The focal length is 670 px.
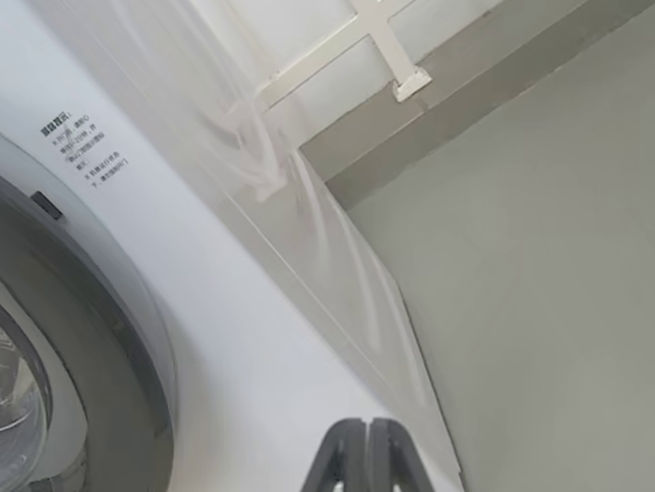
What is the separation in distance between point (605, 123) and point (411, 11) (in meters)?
0.48

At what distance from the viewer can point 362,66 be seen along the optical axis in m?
1.25

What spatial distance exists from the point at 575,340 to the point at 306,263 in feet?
0.99

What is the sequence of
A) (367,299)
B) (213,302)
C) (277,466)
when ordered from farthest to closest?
(367,299) > (277,466) > (213,302)

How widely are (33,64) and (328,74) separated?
89.3 cm

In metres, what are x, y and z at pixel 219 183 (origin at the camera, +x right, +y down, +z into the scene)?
(-0.077, -0.042, 0.477)

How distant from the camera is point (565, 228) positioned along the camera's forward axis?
804 millimetres

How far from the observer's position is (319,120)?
4.153 ft

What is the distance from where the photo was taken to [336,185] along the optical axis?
1148mm

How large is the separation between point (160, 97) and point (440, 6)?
908 mm

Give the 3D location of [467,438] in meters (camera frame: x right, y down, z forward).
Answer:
(0.140, 0.195, 0.655)

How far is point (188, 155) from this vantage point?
455mm

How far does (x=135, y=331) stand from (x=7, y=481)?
0.711ft

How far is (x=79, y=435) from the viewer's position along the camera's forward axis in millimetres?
459

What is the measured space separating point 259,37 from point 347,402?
825 millimetres

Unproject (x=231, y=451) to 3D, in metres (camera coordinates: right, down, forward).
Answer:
(-0.081, 0.168, 0.530)

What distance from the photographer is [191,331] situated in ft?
1.55

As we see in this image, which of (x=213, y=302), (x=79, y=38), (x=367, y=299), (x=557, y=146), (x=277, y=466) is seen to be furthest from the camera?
(x=557, y=146)

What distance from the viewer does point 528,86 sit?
1111 mm

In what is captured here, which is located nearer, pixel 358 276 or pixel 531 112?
pixel 358 276

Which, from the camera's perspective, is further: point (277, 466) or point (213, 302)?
point (277, 466)

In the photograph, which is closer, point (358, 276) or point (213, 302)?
point (213, 302)

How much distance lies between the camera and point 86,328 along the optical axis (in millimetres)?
406
